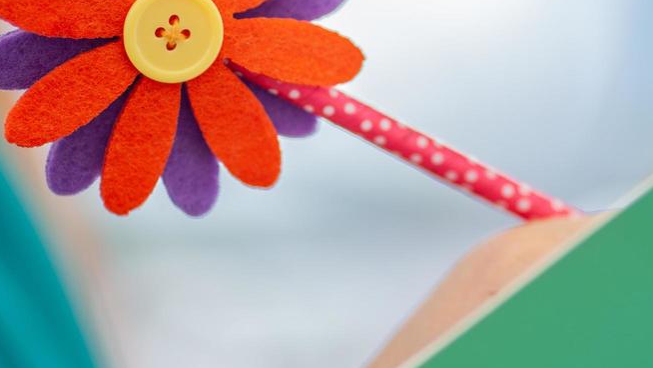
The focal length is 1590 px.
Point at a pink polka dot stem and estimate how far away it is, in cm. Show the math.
Position in the image: (421, 151)
Endpoints: (251, 78), (574, 213)
Span in pixels = √((574 − 251)² + (213 − 78)²) = 350 px
Real span ≈ 7.3 cm
Distance = focal length × real span / span in pixels = 1590 × 7.3 / 350 = 33.2 cm
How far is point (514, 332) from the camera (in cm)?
26.7
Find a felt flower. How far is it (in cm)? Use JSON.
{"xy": [164, 23], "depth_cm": 31.1}
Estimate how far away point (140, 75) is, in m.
0.313
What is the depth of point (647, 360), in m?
0.283
